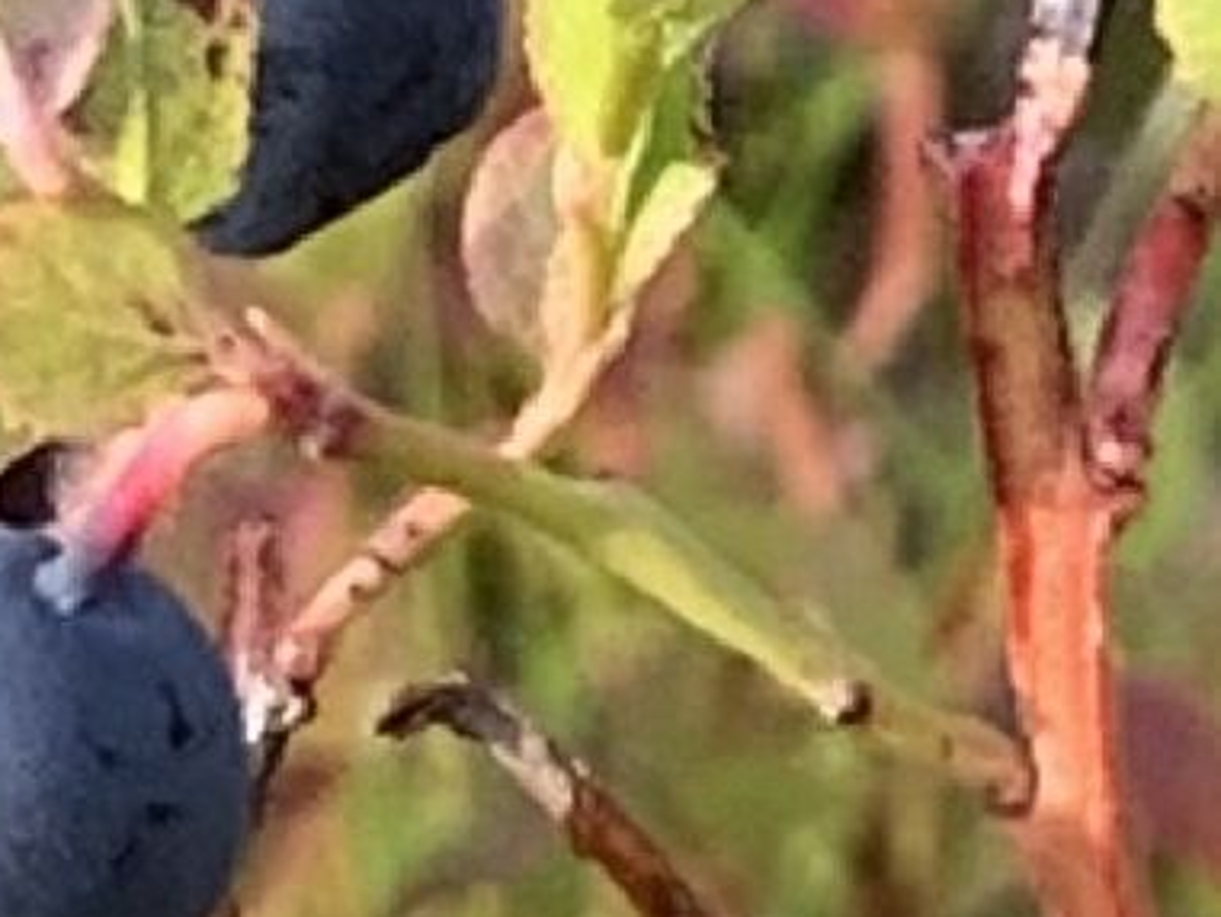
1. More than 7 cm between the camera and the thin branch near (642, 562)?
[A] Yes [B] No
A
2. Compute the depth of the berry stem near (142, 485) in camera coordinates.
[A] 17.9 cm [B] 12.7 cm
B
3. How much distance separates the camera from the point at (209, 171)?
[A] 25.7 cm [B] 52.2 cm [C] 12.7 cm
C
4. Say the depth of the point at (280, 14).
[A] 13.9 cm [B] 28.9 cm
A
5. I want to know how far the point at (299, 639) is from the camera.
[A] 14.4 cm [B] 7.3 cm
A
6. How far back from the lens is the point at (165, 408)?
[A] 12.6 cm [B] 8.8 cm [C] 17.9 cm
A
